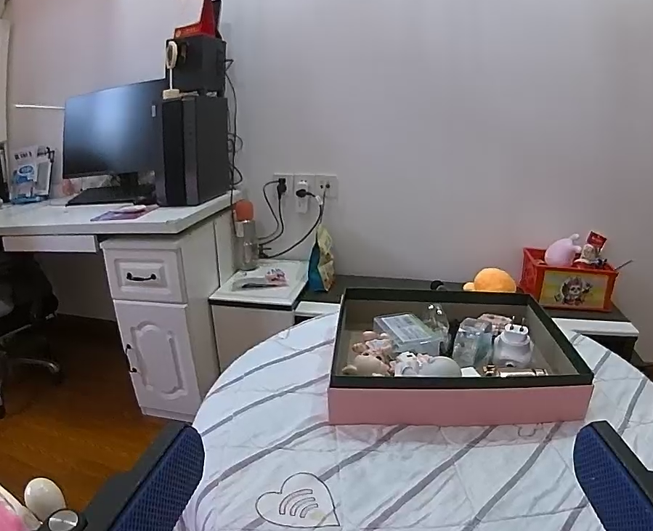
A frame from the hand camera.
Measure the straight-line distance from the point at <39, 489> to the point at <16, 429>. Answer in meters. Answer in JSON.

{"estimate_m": 1.22}

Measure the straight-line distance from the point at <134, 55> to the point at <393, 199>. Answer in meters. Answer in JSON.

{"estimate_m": 1.28}

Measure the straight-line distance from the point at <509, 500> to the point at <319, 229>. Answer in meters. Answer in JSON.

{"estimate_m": 1.34}

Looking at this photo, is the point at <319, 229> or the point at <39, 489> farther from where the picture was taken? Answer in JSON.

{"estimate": "point at <319, 229>"}

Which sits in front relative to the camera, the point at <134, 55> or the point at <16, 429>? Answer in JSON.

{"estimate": "point at <16, 429>"}

